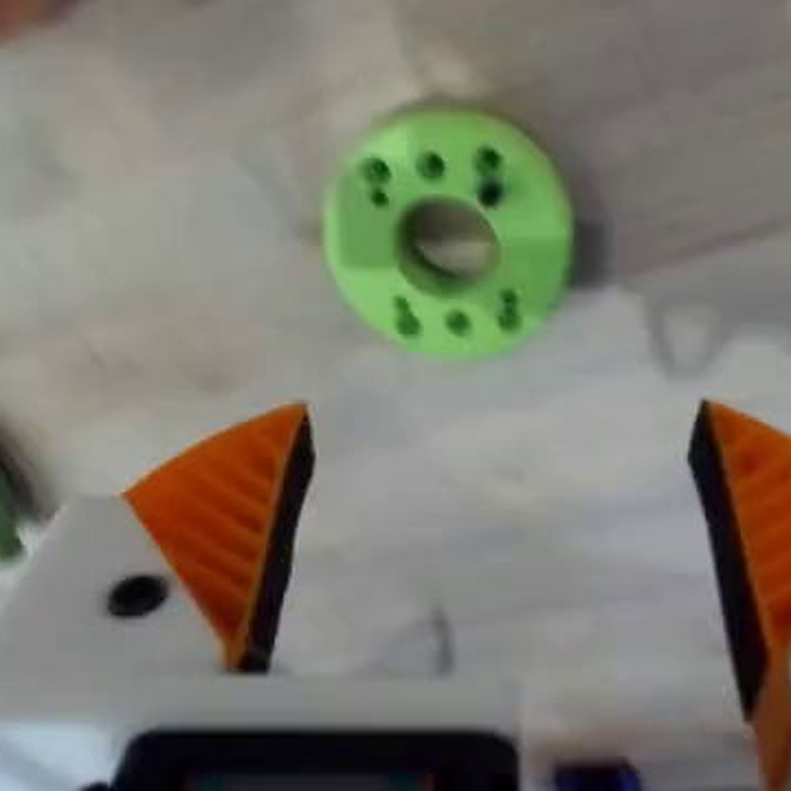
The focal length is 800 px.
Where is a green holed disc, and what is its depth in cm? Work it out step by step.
Pixel: (449, 172)
Edges: (449, 108), (449, 357)
Span in pixels = 357 - 108 = 249 px
True span: about 9.0 cm
Depth = focal length * true span / span in pixels = 800 * 9.0 / 249 = 28.9 cm
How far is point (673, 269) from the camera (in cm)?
29.6
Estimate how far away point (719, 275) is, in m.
0.295
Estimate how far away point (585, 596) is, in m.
0.389
